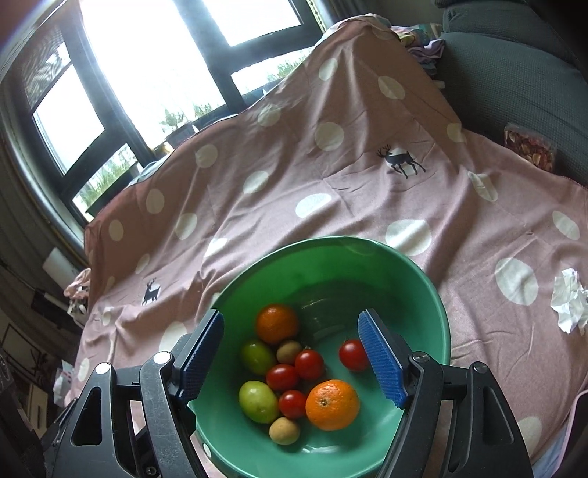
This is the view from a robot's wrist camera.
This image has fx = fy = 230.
Query: Depth estimate for the green bowl near x=330, y=241, please.
A. 2 inches
B. 3 inches
C. 8 inches
D. 5 inches
Result: C. 8 inches
Query: Roughly how far is the green bowl near x=330, y=241 from the point at x=174, y=74 in the actual scene?
A. 14 inches
B. 7 inches
C. 52 inches
D. 27 inches
Result: C. 52 inches
Query: How far back from the lens is the point at x=329, y=147?
A. 18 inches
B. 12 inches
Result: A. 18 inches
Query: Can you estimate how far the point at x=221, y=225 is from the point at x=181, y=122?
A. 29 inches
B. 58 inches
C. 41 inches
Result: C. 41 inches
Query: What depth does the camera see the point at x=374, y=236 at?
A. 5 inches
B. 3 inches
C. 7 inches
D. 12 inches
Result: D. 12 inches
Query: how much deeper in the frame is the point at x=181, y=122 than the point at x=221, y=225
A. 13 inches
B. 23 inches
Result: B. 23 inches
Query: Is the point at x=269, y=159 at a shallower depth than the point at x=124, y=186?
A. No
B. Yes
Result: B. Yes
